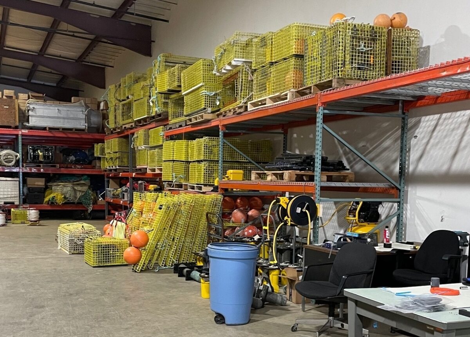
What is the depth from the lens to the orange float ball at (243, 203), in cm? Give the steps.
Edge pixels: (235, 203), (249, 203)
Physical size across the view ~ 28.7 cm
Size in the image = 249 - 235 = 14 px
Focal length ~ 450 px
Depth = focal length * physical size / size in the image = 450 * 28.7 / 14 = 922.5 cm
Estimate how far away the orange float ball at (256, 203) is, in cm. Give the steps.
Edge pixels: (249, 203), (263, 203)
Physical size across the view ~ 29.1 cm
Size in the image = 263 - 249 = 14 px
Depth = focal length * physical size / size in the image = 450 * 29.1 / 14 = 935.4 cm
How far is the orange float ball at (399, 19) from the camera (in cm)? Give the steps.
Edge pixels: (390, 20), (407, 20)
Physical size across the view ~ 23.8 cm
Size in the image = 407 - 390 = 17 px
Depth = focal length * physical size / size in the image = 450 * 23.8 / 17 = 630.0 cm
